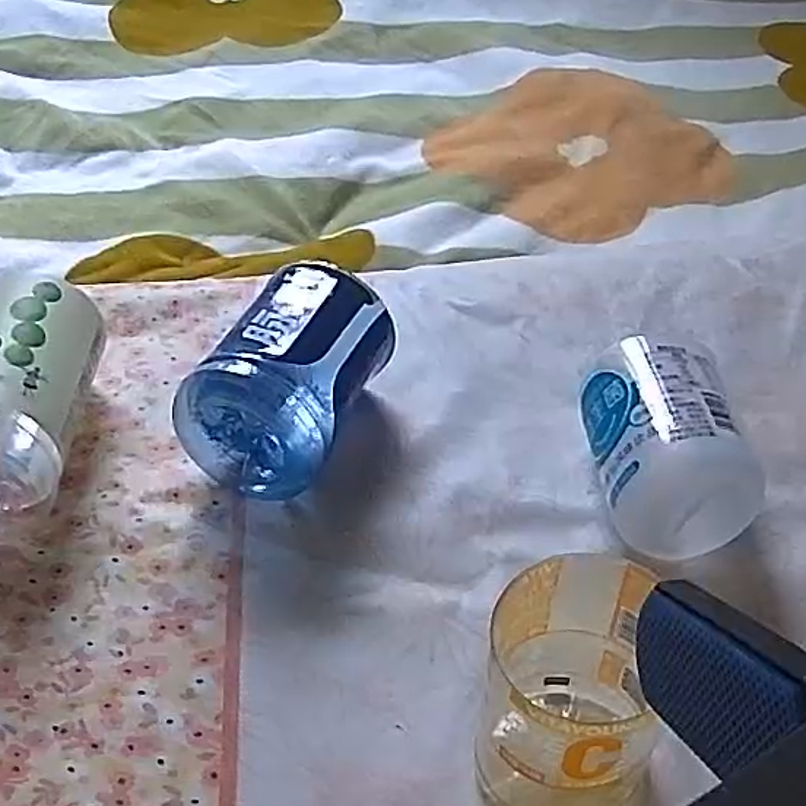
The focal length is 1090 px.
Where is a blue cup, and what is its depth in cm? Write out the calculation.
Location: (285, 378)
Opposite edges: (214, 483), (352, 276)
Size in pixels = √((352 - 214)² + (483 - 276)²) = 249 px
Physical size ≈ 10.2 cm
Depth = focal length · physical size / size in pixels = 1090 · 10.2 / 249 = 44.7 cm
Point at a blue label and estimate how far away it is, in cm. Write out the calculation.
Location: (609, 412)
Opposite edges: (600, 458), (610, 370)
Size in pixels = √((610 - 600)² + (458 - 370)²) = 89 px
Physical size ≈ 3.5 cm
Depth = focal length · physical size / size in pixels = 1090 · 3.5 / 89 = 42.9 cm
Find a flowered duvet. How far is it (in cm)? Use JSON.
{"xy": [162, 121], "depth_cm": 103.8}
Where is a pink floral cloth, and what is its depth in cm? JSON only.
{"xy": [92, 675], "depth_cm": 38.2}
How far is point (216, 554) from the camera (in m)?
0.423
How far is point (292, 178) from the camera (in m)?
0.957
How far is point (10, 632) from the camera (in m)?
0.398
